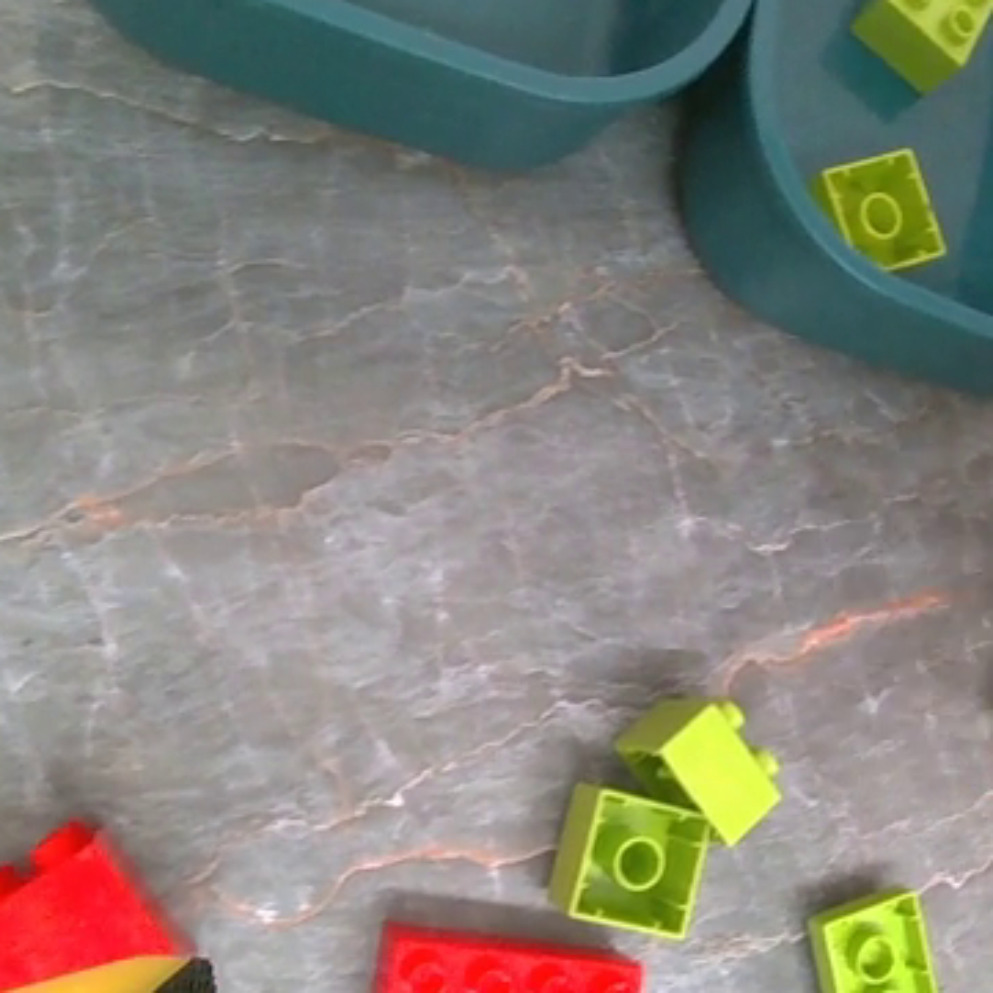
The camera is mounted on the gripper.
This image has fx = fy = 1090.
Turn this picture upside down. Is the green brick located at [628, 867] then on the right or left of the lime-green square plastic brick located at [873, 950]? right
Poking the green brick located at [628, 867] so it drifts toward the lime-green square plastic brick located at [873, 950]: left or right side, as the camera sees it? left
